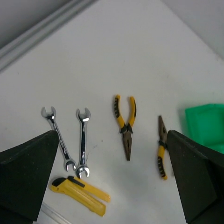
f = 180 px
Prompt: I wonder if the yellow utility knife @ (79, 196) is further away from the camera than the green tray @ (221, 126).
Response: no

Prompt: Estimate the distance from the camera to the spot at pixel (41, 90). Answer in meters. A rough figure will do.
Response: 0.41

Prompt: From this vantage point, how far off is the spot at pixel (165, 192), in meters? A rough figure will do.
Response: 0.44

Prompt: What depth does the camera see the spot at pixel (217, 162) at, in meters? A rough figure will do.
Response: 0.08

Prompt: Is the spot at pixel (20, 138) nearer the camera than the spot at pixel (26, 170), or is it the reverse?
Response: spot at pixel (26, 170)

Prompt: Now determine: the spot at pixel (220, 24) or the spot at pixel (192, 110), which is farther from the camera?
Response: spot at pixel (220, 24)

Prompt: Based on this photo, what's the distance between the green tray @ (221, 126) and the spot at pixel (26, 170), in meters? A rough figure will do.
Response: 0.60

